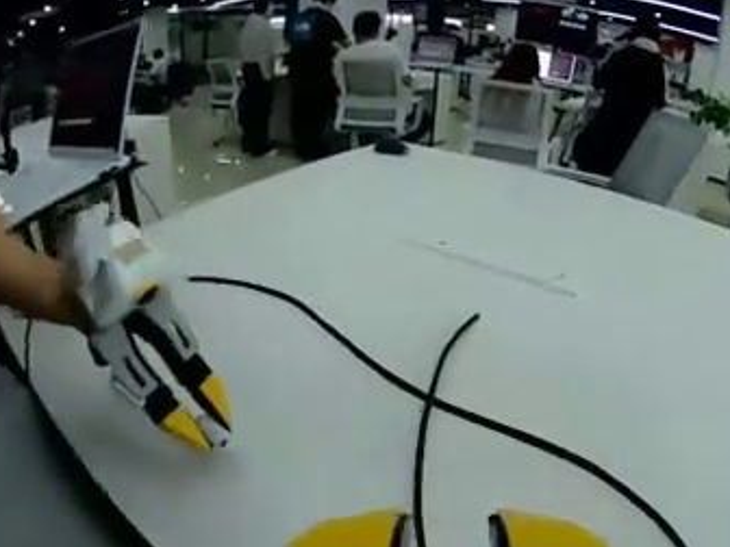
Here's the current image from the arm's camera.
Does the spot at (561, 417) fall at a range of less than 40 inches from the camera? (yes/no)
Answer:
yes
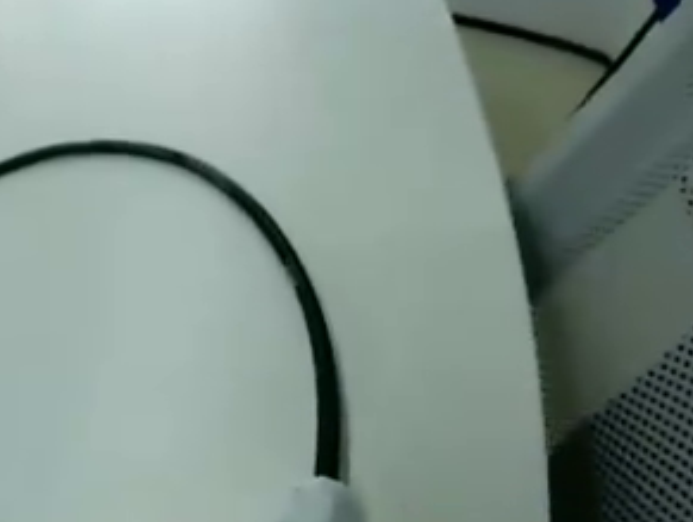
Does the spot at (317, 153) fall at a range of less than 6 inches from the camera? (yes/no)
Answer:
no
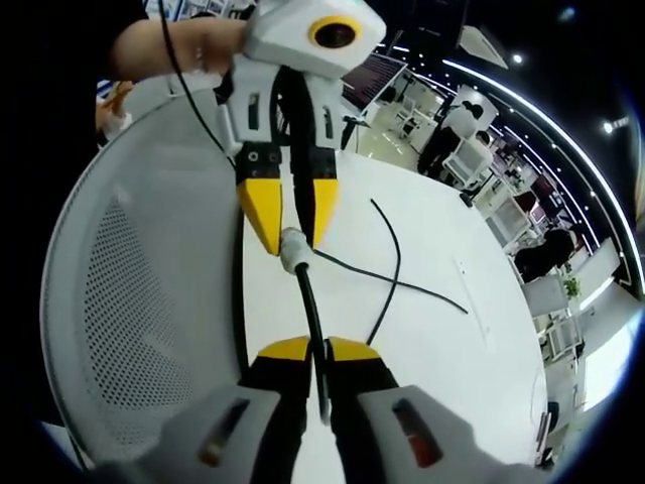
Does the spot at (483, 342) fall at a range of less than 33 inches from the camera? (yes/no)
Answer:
yes
